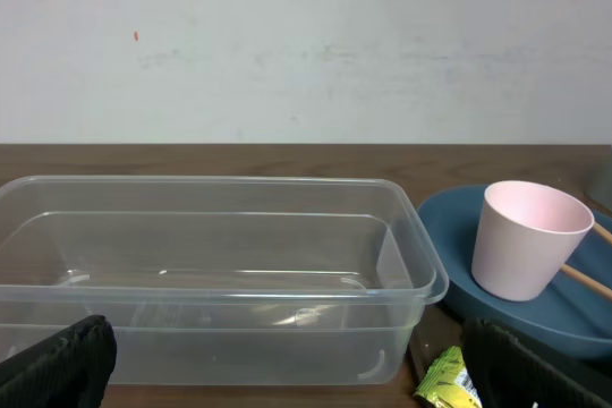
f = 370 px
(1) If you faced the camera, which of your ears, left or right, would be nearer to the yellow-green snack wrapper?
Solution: Left
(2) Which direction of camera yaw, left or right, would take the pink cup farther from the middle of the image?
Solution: Left
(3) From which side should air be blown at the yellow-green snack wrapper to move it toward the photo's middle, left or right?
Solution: Right
